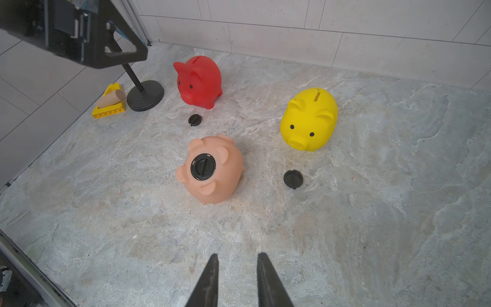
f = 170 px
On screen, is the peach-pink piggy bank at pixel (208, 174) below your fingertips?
no
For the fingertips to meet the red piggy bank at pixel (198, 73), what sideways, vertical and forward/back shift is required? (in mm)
left: 95, up: 83, forward: 381
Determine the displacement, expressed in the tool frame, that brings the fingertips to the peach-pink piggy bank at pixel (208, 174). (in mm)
left: 49, down: 54, forward: 181
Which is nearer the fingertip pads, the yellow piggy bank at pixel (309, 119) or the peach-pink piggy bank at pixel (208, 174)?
peach-pink piggy bank
